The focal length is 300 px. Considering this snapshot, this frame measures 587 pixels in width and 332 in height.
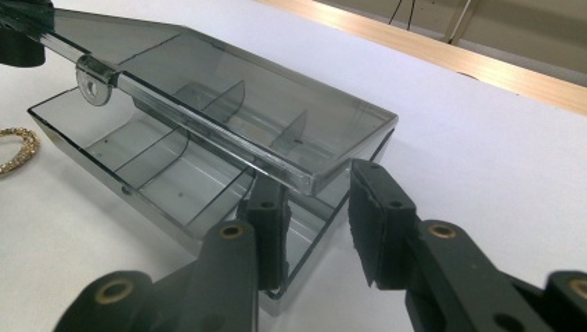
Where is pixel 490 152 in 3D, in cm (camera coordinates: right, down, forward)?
(15.5, -1.0, 23.4)

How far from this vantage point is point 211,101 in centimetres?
12.3

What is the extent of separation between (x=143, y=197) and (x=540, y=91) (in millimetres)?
407

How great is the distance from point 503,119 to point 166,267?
287mm

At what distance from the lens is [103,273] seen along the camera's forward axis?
16.0cm

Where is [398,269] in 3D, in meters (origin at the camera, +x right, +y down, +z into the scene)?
(0.026, 0.026, 0.074)

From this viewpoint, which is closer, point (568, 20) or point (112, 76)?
point (112, 76)

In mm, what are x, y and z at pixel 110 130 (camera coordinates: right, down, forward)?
(-139, -26, 227)

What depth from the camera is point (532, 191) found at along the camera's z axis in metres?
0.211

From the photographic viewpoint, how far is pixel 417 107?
0.871ft

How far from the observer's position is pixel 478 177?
8.53 inches

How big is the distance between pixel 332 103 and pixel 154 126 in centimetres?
14.2

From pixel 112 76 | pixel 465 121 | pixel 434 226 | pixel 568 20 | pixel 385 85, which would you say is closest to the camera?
pixel 434 226

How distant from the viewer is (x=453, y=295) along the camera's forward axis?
0.166 ft

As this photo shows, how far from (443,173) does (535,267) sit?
0.076 meters

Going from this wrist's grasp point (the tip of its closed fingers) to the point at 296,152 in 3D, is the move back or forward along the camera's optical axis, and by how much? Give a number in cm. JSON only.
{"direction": "back", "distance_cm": 1.9}

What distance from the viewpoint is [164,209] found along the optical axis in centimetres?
18.5

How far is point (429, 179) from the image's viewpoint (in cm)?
21.3

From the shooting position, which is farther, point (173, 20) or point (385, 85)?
point (173, 20)

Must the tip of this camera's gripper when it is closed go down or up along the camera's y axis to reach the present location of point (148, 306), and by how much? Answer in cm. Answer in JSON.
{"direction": "down", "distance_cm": 1.9}

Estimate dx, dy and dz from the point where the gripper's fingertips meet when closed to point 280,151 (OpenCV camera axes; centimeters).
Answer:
(-1.3, -1.1, -2.1)

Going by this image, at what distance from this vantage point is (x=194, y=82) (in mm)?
148

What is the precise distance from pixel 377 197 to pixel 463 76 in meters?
0.289

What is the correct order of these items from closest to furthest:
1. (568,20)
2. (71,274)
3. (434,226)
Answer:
(434,226), (71,274), (568,20)

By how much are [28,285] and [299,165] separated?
166mm

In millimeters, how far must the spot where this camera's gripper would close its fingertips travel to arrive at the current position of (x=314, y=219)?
77
